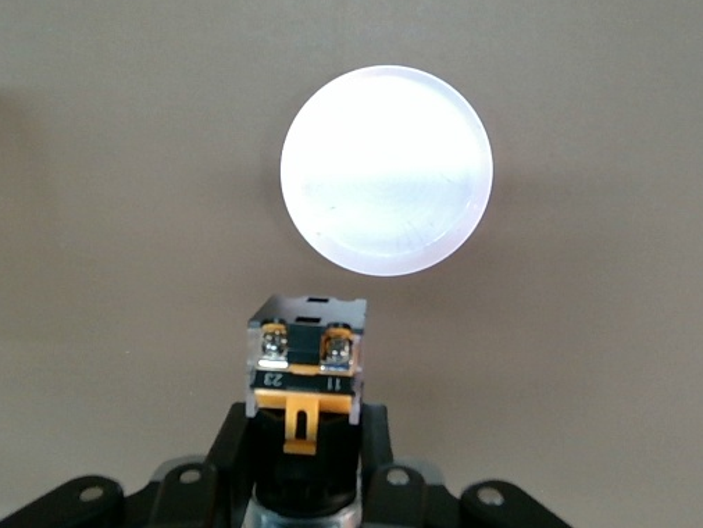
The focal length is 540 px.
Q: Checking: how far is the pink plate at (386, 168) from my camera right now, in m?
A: 0.477
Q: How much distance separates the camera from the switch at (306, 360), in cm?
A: 13.5
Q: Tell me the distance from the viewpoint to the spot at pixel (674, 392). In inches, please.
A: 20.9
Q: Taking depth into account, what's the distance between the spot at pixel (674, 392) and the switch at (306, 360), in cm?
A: 52.4
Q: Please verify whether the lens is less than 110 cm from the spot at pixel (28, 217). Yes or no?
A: Yes
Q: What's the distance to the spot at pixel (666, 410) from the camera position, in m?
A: 0.538
